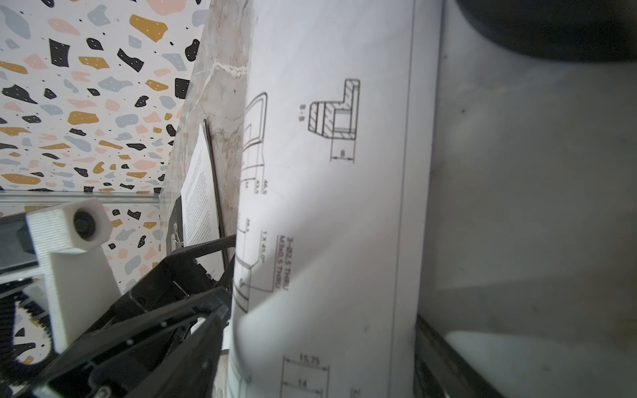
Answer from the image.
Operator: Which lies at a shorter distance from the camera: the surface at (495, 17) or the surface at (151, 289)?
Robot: The nearer one is the surface at (495, 17).
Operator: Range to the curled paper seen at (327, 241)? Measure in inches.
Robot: That's 3.2 in.
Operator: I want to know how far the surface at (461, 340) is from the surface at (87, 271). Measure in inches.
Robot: It comes to 8.6 in.
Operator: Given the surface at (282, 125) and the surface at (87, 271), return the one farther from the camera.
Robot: Looks like the surface at (87, 271).
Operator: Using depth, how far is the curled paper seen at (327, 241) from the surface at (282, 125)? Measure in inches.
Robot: Close to 1.8 in.
